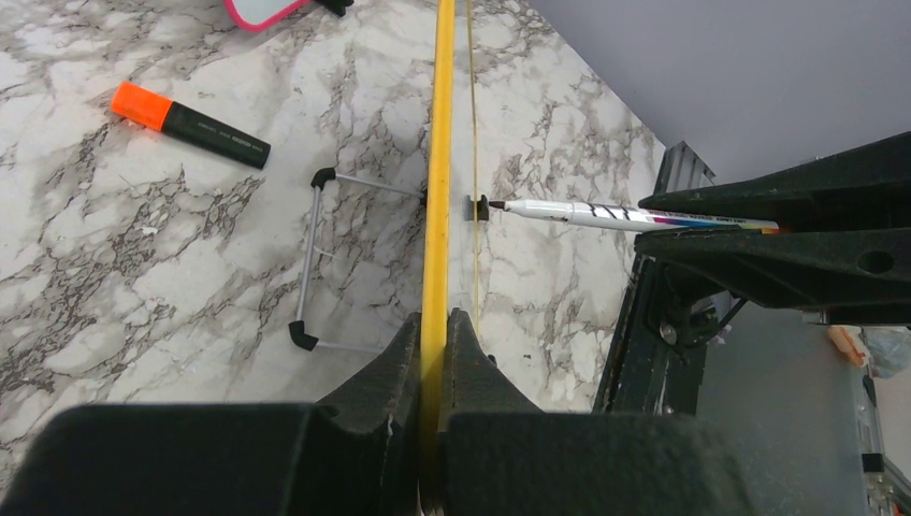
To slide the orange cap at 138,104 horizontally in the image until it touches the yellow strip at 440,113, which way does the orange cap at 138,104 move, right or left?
Right.
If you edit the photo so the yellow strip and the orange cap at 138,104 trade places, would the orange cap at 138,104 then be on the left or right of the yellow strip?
Right.
